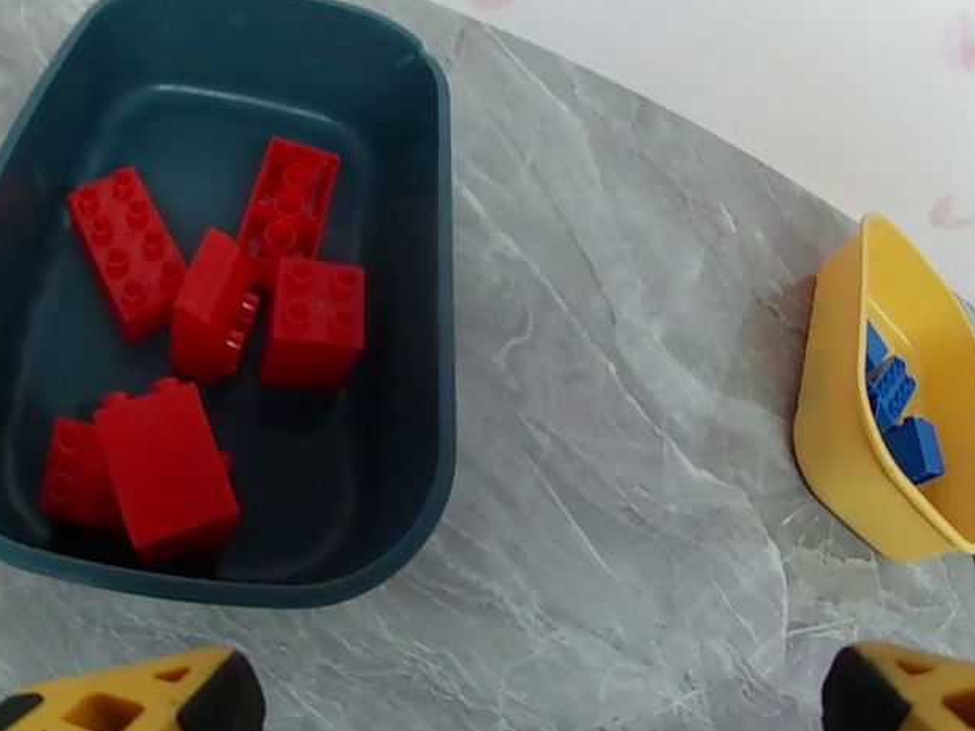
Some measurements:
In this image, the teal tray at (442, 201) sits on the gripper's left.
The approach-axis offset between the TCP and the teal tray at (442, 201) is 170 mm.
Aligning the fingers with the teal tray at (442, 201), as seen in the wrist camera, takes a vertical move of 31 mm up.
